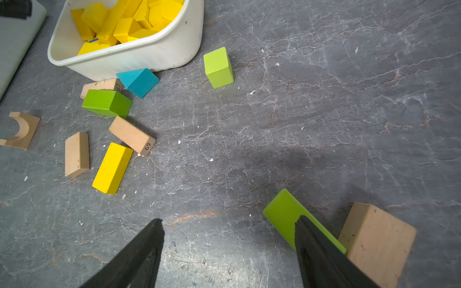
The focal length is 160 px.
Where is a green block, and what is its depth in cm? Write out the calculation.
Location: (218, 67)
Edges: (205, 72), (230, 63)
Span in pixels = √((230 - 205)² + (72 - 63)²) = 27 px
Real span ≈ 3.2 cm
Distance = focal length × real span / span in pixels = 160 × 3.2 / 27 = 19.0 cm
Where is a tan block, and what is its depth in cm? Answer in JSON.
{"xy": [377, 237], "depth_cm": 11.6}
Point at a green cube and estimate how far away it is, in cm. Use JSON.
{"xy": [106, 102], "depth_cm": 23.4}
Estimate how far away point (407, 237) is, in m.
0.112
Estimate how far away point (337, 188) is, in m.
0.155
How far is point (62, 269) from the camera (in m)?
0.212
